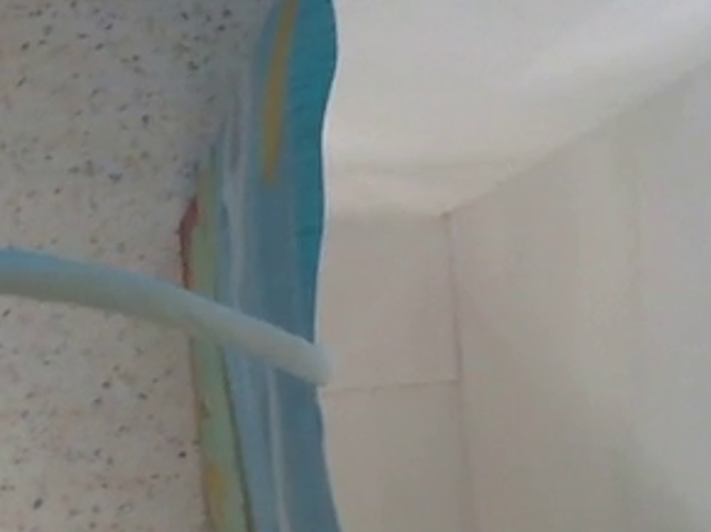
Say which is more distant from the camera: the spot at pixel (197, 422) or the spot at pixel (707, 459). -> the spot at pixel (197, 422)
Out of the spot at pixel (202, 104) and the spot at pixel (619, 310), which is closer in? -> the spot at pixel (619, 310)
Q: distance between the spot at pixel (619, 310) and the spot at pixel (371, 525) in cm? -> 15.9 centimetres
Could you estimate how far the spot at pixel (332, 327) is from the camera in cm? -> 38.6 centimetres
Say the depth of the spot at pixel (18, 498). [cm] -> 34.7 centimetres
